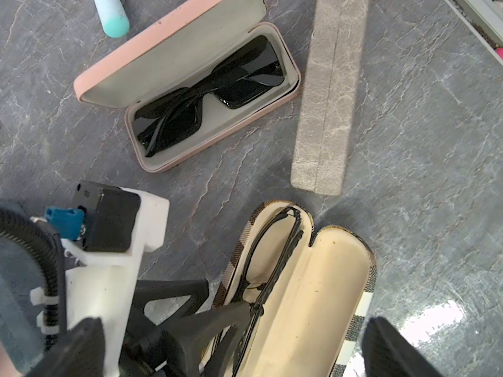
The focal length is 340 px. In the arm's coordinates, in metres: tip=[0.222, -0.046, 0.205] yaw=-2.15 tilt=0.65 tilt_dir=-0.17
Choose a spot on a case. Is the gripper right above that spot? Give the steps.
Case: at (192, 39)
Spot straight below the gripper: (295, 250)
Offset right in the picture: about -0.072 m
Offset up in the picture: about 0.151 m
Picture right, in the arm's axes = (cos(yaw), sin(yaw)) = (cos(-2.15), sin(-2.15)) = (-0.547, -0.837)
Picture up, in the arm's axes = (-sin(yaw), cos(yaw)) = (0.837, -0.547)
Move = offset right * picture right + offset up * picture up = -0.072 * (-0.547, -0.837) + 0.151 * (0.837, -0.547) = (0.166, -0.022) m
Goal = tip + move = (0.222, -0.046) + (0.166, -0.022) = (0.388, -0.068) m
Distance to move = sqrt(0.166^2 + (-0.022)^2) = 0.167 m
Lined up (within 0.02 m)? 0.167 >= 0.02, so no
